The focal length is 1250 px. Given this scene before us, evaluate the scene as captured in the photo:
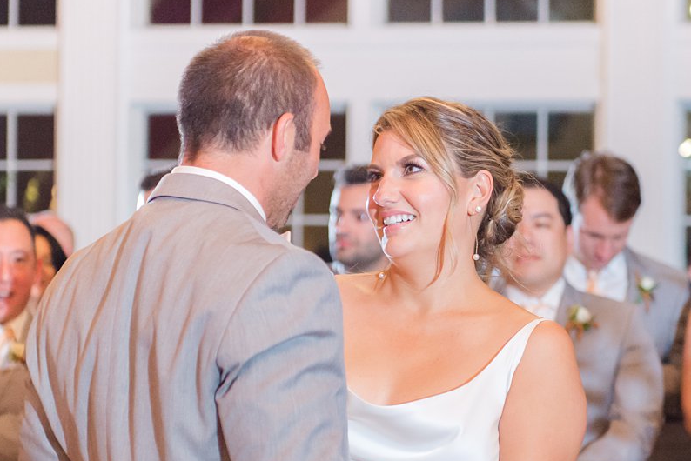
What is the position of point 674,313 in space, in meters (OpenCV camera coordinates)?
(1.29, 0.33, 4.86)

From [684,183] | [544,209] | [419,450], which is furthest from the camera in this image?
[684,183]

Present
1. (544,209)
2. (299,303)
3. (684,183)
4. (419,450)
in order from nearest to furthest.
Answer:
(299,303) → (419,450) → (544,209) → (684,183)

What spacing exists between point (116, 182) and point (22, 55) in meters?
0.92

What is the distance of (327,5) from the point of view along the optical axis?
23.7ft

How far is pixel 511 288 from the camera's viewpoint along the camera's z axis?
171 inches

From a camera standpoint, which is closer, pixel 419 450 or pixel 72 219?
pixel 419 450

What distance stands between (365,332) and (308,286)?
0.81 metres

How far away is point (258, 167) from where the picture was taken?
197 centimetres

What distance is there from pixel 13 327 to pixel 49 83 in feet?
10.4

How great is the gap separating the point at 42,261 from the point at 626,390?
2130mm

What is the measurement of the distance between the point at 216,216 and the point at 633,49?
17.2ft

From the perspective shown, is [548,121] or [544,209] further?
[548,121]

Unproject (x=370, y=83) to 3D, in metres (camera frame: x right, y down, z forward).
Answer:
(0.14, -0.81, 6.96)

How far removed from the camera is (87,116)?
7.02m

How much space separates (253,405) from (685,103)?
5468 millimetres

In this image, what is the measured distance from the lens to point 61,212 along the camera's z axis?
273 inches

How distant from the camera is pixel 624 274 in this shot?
481cm

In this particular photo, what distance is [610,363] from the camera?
4137 millimetres

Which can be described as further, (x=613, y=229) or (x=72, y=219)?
(x=72, y=219)

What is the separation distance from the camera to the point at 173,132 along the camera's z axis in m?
7.20

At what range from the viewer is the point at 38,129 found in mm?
7202

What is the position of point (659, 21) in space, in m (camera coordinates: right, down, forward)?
(1.67, -1.11, 6.70)
